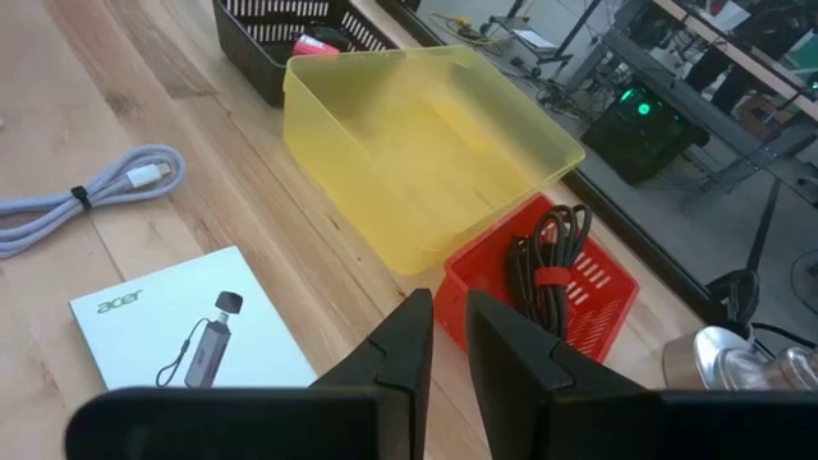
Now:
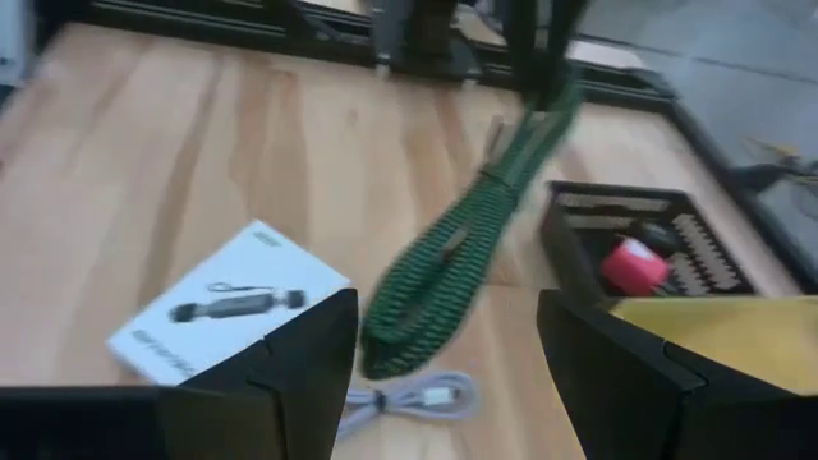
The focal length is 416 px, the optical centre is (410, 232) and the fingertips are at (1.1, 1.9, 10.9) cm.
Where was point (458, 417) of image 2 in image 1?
[173, 186]
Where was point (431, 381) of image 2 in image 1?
[130, 161]
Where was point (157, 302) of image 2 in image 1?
out of view
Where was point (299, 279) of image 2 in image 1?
out of view
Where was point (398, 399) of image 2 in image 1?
[99, 187]
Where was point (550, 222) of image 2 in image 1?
[224, 33]
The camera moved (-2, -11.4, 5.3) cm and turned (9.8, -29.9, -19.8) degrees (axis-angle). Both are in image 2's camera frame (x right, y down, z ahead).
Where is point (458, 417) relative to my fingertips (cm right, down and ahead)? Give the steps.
Same point in image 1: (173, 186)
Lens distortion: small
Without the rotation = (173, 186) rotated by (-9.8, 29.9, 19.8) degrees = (423, 227)
Parallax in y = 227 - 417 = -190 px
Pixels from centre = 227 - 232 = -5 px
Depth = (focal length · move down - pixels from centre · move ahead) / parallax = (416 · (-11.4) - (-5) · 5.3) / (-190) = (-4742.4 - (-26.5)) / (-190) = -4715.9 / (-190) = 24.8 cm
Right of the camera = (x - centre x) · depth / focal length = (458 - 410) · 24.8 / 416 = 2.9 cm
Down from the camera = (y - centre y) · depth / focal length = (417 - 232) · 24.8 / 416 = 11.0 cm
From the fingertips = (right, down, depth) - fingertips = (2.9, 11.0, 24.8) - (1.1, 1.9, 10.9) = (1.8, 9.1, 13.9) cm
Would the fingertips close on that exact spot? no
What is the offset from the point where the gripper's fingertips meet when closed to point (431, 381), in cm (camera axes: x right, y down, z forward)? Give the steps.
Same point in image 1: (130, 161)
Lens distortion: small
Without the rotation = (130, 161) rotated by (-9.8, 29.9, 19.8) degrees = (401, 198)
Parallax in y = 198 - 381 = -183 px
Pixels from centre = 198 - 232 = -34 px
Depth = (focal length · move down - pixels from centre · move ahead) / parallax = (416 · (-11.4) - (-34) · 5.3) / (-183) = (-4742.4 - (-180.2)) / (-183) = -4562.2 / (-183) = 24.9 cm
Right of the camera = (x - centre x) · depth / focal length = (431 - 410) · 24.9 / 416 = 1.3 cm
Down from the camera = (y - centre y) · depth / focal length = (381 - 232) · 24.9 / 416 = 8.9 cm
From the fingertips = (right, down, depth) - fingertips = (1.3, 8.9, 24.9) - (1.1, 1.9, 10.9) = (0.2, 7.0, 14.0) cm
Would the fingertips close on that exact spot? no
